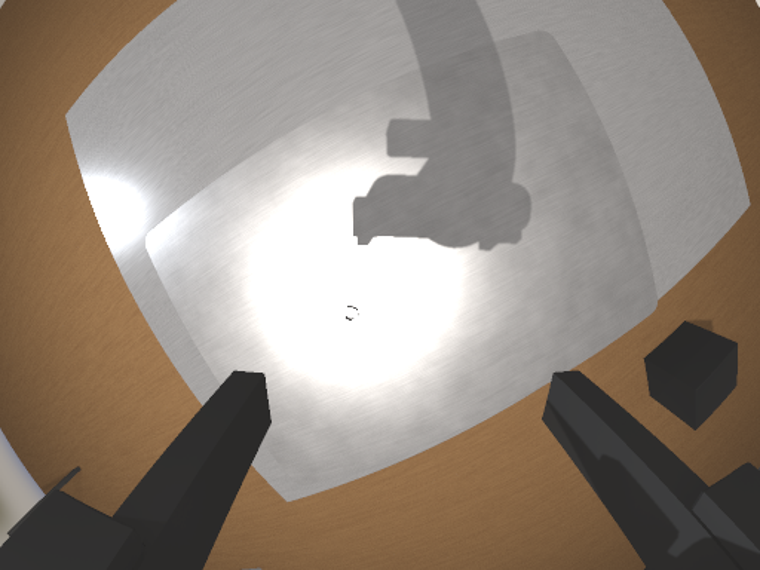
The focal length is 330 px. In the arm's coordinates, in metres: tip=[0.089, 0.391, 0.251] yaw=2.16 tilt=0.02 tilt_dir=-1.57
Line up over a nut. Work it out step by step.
Nut: pixel (351, 319)
Spot straight below the gripper: (394, 280)
Gap right in the image ~ -0.042 m
Gap up in the image ~ -0.040 m
Image right, in the arm's axes = (cos(yaw), sin(yaw)) = (cos(2.16), sin(2.16)) = (-0.556, 0.831)
Image up, in the arm's axes = (-sin(yaw), cos(yaw)) = (-0.831, -0.556)
Move = gap right * image right + gap up * image up = -0.042 * (-0.556, 0.831) + (-0.040) * (-0.831, -0.556) = (0.057, -0.013) m
Target = tip + move = (0.089, 0.391) + (0.057, -0.013) = (0.146, 0.378) m
Distance to move = sqrt(0.057**2 + (-0.013)**2) = 0.058 m
Lined up before moving (within 0.02 m)? 0.058 >= 0.02, so no
